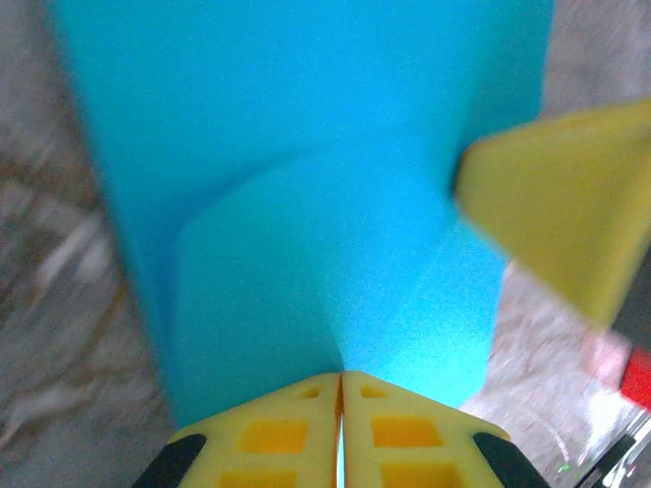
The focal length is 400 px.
Q1. side-to-side offset of the paper @ [306, 203] from fingertips
Reply in plain English.
A1. Close to 0.5 cm left.

